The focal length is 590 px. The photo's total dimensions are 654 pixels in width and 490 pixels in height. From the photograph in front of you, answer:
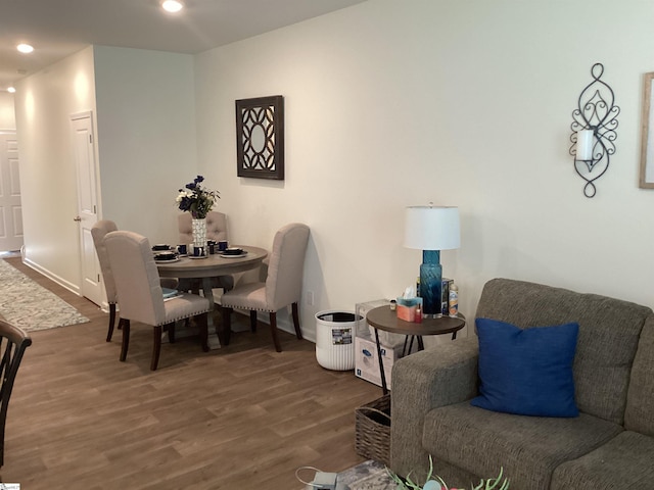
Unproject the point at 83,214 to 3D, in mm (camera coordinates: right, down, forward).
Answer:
(-2480, -307, 5984)

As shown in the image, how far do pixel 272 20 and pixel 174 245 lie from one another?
8.16ft

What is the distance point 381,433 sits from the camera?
9.25ft

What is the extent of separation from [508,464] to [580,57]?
1.93m

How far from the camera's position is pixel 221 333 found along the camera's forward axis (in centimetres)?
493

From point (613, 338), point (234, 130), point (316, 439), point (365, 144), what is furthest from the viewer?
point (234, 130)

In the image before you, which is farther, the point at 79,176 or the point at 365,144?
the point at 79,176

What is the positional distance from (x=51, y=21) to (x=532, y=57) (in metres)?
3.51

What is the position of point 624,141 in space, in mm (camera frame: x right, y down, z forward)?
(1375, -479, 2715)

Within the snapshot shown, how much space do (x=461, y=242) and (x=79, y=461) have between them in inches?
93.6

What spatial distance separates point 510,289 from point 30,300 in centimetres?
520

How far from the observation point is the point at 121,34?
192 inches

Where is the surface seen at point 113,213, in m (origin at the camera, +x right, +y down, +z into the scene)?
(-2.02, -0.29, 5.56)

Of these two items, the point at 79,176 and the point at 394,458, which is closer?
the point at 394,458

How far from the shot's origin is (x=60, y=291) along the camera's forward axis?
21.6 ft

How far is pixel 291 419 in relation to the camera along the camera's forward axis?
11.0ft

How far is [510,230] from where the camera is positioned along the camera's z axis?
322 centimetres

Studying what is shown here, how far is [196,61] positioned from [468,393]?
4500mm

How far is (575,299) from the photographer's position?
2.64 m

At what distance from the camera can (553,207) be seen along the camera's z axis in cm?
302

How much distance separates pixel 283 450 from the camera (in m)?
3.00

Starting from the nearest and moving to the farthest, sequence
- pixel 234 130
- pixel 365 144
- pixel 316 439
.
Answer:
pixel 316 439 < pixel 365 144 < pixel 234 130

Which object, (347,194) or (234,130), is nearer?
(347,194)
